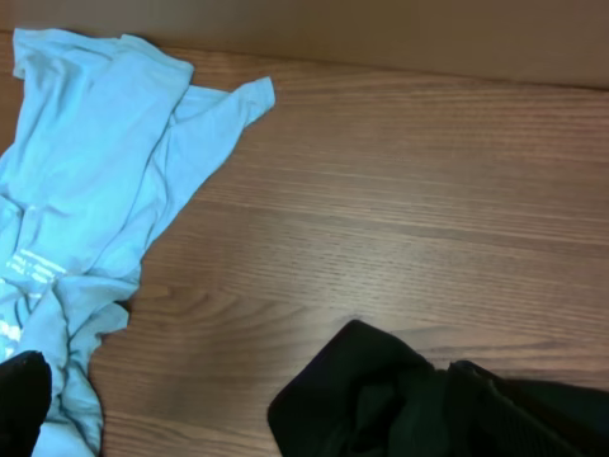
The straight-line distance between the gripper tips and the cloth at (128, 133) is 36.9 cm.
